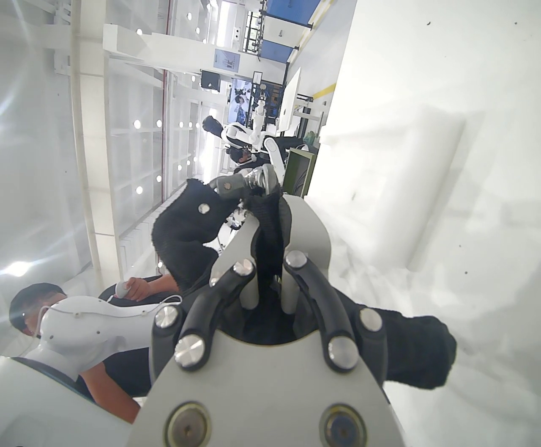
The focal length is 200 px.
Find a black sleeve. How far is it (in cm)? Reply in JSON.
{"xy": [181, 230], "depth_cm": 11.1}
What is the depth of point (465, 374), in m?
0.142
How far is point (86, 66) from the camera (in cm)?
351.2
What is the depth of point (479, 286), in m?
0.147
